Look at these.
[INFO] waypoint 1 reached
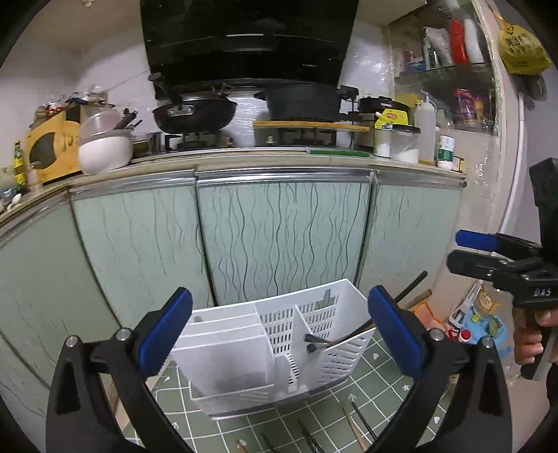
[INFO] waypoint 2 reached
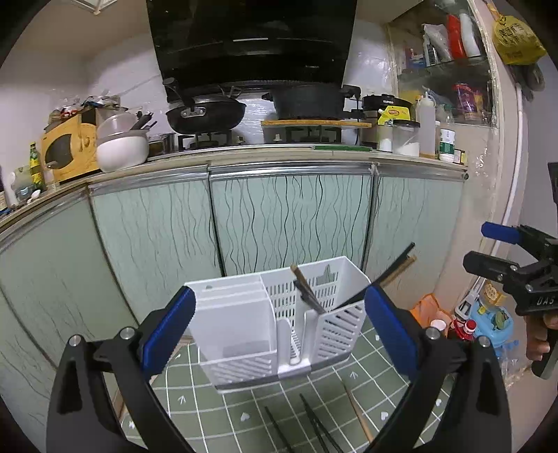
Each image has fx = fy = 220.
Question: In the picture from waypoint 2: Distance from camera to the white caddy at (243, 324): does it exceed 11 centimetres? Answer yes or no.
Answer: Yes

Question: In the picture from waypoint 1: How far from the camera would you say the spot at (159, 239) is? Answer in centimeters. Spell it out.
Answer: Fifty-two centimetres

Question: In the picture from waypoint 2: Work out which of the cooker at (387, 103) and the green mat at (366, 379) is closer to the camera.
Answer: The green mat

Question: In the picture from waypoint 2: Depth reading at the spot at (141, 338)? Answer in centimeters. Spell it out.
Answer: Six centimetres

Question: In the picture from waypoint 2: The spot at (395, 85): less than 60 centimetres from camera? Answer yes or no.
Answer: No

